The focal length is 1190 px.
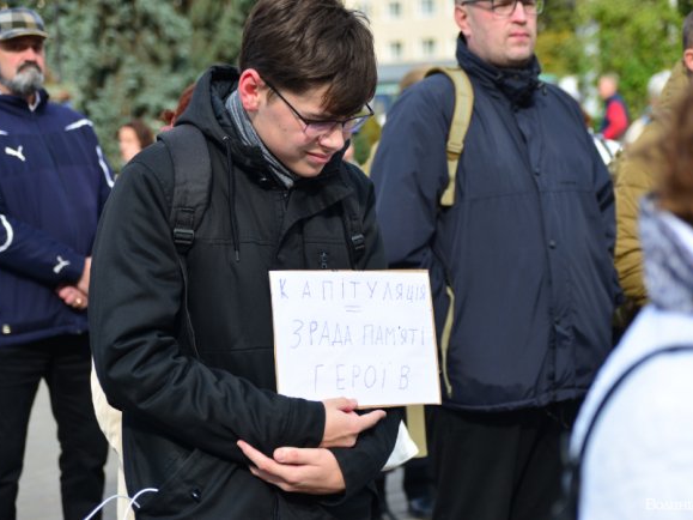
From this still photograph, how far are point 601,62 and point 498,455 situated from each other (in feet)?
78.2

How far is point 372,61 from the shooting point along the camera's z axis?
8.58ft

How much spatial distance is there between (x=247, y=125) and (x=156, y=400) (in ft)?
2.14

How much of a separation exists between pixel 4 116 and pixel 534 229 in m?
2.24

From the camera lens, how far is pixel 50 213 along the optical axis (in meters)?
4.79

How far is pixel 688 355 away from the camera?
4.47 feet

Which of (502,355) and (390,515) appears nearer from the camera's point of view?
(502,355)

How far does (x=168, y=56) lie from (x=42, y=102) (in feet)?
51.9

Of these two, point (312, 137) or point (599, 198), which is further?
point (599, 198)

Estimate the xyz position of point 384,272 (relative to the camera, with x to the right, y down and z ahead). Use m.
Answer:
(0.09, 0.03, 2.73)

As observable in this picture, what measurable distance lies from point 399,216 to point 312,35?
145 centimetres

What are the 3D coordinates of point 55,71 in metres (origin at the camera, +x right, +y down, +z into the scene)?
(-4.65, -3.01, 18.97)

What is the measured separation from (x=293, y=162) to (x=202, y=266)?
313mm

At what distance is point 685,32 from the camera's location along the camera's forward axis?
4.95 metres

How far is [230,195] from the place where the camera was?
2577 mm

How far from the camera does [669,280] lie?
4.60ft

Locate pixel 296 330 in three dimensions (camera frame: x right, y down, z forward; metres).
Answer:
(-0.11, 0.15, 2.59)

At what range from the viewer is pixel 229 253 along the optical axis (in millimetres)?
2566

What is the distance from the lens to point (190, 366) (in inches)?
97.1

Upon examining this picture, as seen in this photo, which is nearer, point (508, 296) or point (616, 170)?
point (508, 296)

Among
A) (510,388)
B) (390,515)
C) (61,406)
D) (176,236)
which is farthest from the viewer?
(390,515)

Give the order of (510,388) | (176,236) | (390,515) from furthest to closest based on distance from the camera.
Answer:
(390,515)
(510,388)
(176,236)

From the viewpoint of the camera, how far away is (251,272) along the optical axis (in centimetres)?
259
